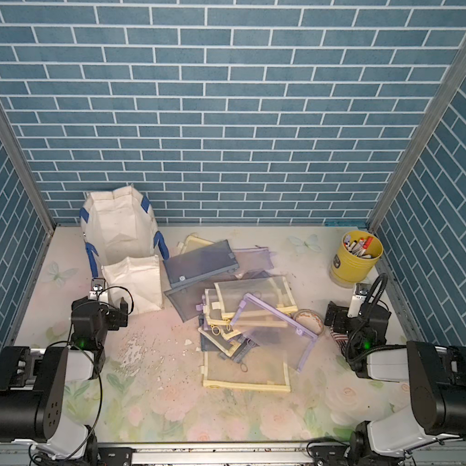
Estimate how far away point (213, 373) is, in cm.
89.1
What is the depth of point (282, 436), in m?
0.798
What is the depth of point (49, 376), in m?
0.478
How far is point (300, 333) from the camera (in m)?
0.921
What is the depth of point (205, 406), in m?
0.841
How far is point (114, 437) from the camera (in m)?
0.791
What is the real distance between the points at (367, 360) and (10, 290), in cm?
97.3
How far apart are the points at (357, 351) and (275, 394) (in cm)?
23.9
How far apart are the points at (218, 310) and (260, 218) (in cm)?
46.7
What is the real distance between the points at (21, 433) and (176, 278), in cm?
67.0
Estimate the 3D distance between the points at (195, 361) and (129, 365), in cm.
17.7
